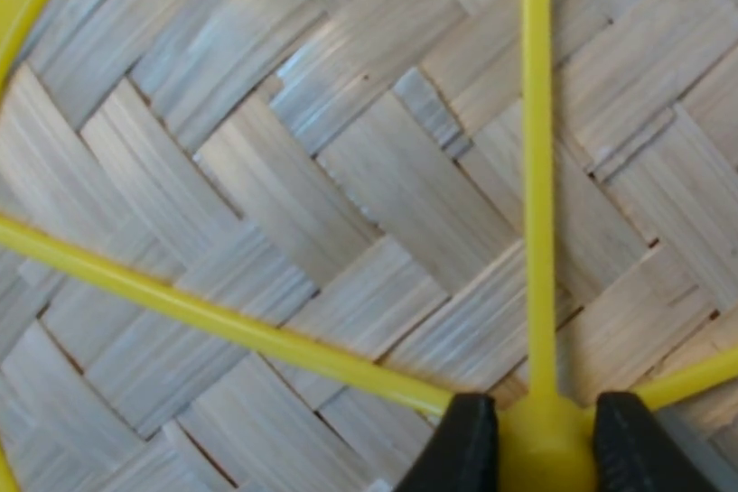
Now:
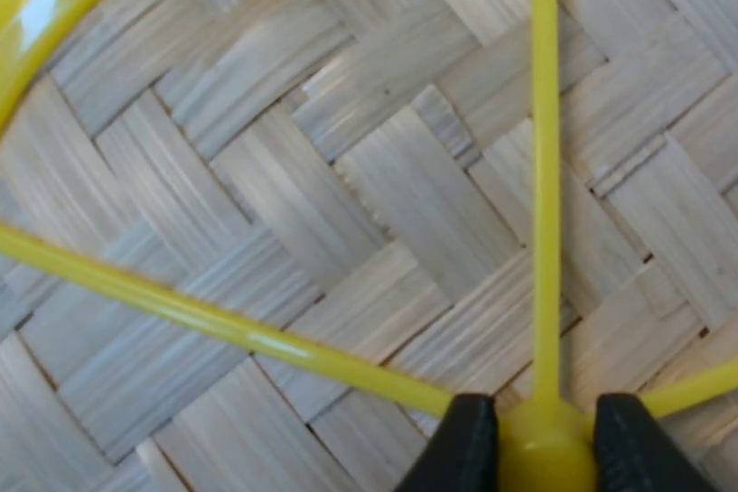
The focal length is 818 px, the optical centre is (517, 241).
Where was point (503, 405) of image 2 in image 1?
moved
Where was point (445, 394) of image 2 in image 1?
moved
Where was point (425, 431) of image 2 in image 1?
moved
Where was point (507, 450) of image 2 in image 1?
on the gripper
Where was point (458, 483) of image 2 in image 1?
on the gripper
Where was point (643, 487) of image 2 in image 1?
on the gripper
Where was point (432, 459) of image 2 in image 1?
on the gripper
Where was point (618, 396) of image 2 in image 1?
on the gripper
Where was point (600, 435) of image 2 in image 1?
on the gripper
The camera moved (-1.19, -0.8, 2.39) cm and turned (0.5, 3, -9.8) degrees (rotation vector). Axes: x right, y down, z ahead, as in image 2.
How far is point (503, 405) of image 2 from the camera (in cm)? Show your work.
In image 1: it moved, so can't triangulate
Depth by eye ≈ 11.1 cm
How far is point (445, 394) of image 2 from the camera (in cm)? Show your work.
In image 1: it moved, so can't triangulate
Depth by eye ≈ 11.0 cm
